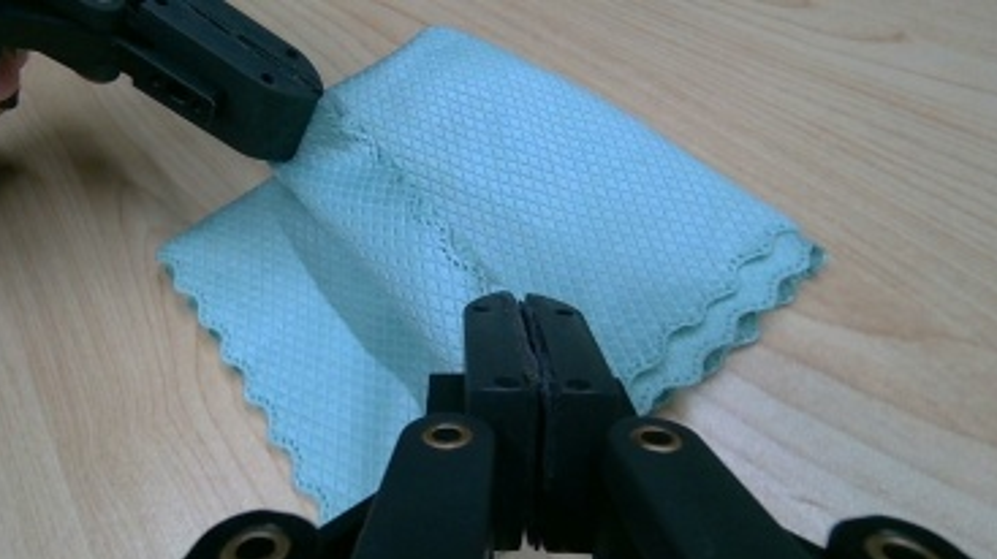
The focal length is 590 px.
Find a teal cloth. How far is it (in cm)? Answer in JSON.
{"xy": [471, 183], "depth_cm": 14.9}
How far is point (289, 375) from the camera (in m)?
0.138
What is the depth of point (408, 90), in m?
0.166
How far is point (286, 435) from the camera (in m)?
0.129
